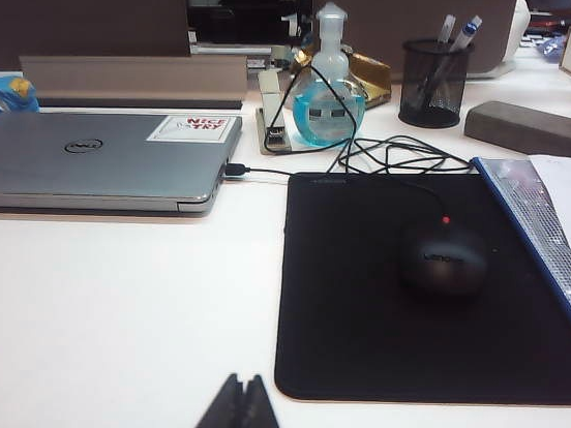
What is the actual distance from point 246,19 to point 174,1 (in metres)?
0.117

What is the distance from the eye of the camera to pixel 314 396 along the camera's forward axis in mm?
268

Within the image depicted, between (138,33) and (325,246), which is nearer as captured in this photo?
(325,246)

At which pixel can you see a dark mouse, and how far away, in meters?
[443,257], 0.331 meters

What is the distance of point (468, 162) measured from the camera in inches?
21.00

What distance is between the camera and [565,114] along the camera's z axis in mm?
685

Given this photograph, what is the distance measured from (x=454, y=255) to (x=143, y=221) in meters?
0.271

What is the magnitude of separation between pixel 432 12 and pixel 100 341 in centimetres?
70.0

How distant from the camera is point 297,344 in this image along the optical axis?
0.300 m

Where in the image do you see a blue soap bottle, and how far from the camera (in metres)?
[328, 105], 0.554 metres

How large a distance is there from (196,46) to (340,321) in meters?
0.617

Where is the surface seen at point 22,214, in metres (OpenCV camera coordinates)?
(-0.247, 0.000, 0.446)

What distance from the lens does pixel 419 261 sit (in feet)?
1.102

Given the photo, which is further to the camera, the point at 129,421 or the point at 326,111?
the point at 326,111

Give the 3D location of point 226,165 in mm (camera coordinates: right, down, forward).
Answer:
(-64, -52, 504)

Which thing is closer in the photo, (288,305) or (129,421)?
(129,421)

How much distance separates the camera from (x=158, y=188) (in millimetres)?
444

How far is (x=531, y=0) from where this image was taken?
8.769 ft

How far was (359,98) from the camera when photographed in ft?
1.866

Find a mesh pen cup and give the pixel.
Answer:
(434, 82)
